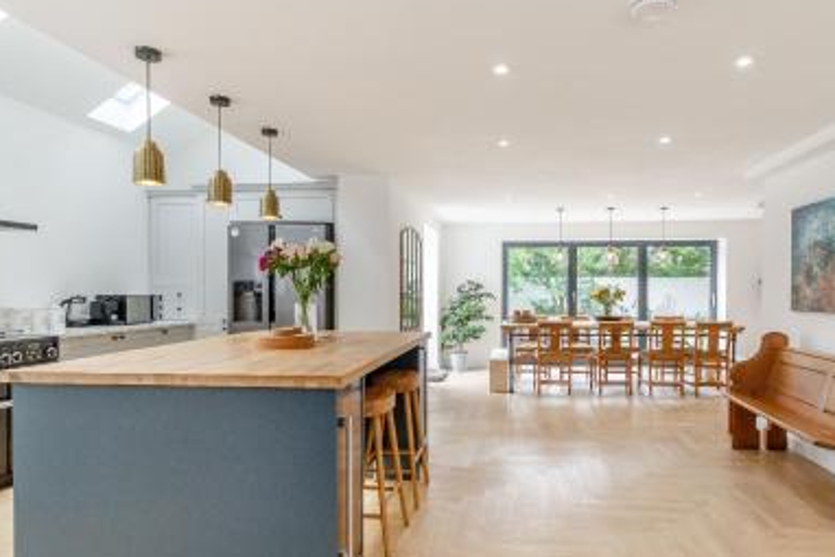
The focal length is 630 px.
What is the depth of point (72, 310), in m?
5.523
